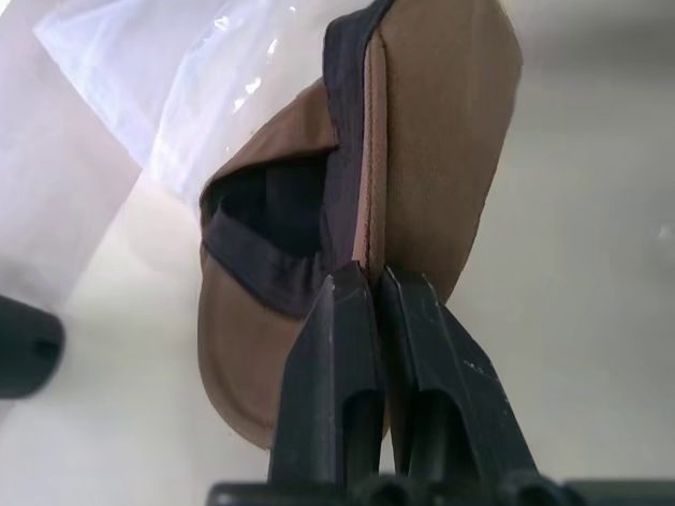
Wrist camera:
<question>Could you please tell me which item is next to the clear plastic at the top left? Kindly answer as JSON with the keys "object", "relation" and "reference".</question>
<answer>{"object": "brown cap", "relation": "next to", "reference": "clear plastic"}</answer>
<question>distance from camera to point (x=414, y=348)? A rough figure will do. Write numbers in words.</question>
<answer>Seven centimetres.</answer>
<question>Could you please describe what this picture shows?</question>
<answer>A black two-fingered gripper is positioned at a brown cap with a dark inner band, which lies on a pale surface near some clear plastic.</answer>
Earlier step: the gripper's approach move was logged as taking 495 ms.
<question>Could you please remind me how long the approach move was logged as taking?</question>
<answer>The approach move was logged as taking 495 ms.</answer>
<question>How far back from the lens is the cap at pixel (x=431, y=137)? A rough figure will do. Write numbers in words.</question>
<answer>Ten centimetres.</answer>
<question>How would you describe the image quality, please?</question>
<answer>Bright but somewhat soft and hazy.</answer>
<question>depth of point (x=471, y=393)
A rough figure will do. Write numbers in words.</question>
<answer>Six centimetres.</answer>
